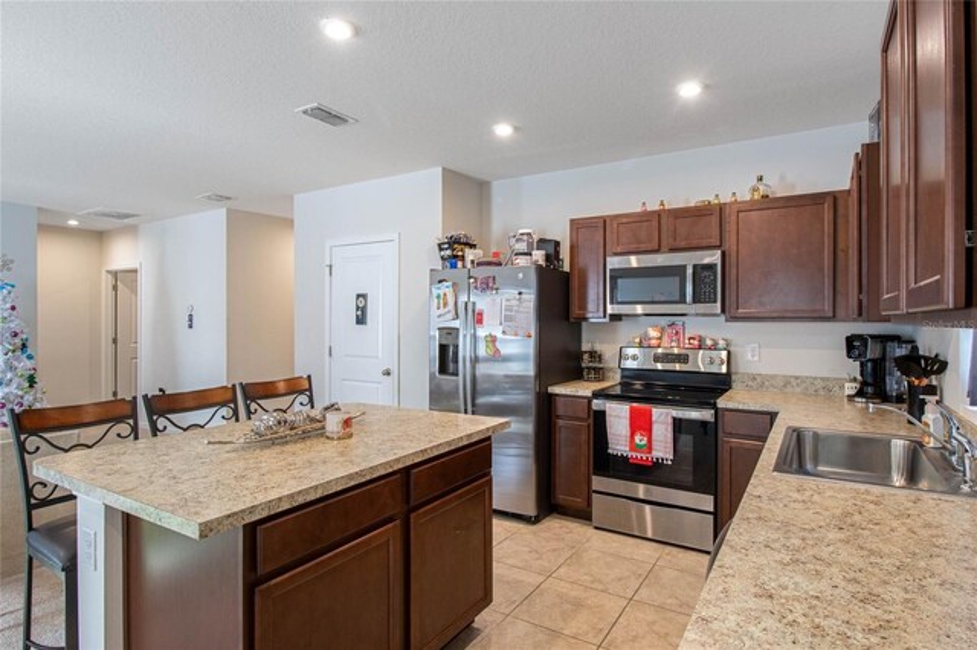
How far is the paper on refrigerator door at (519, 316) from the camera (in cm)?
359.4
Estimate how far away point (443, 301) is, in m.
3.896
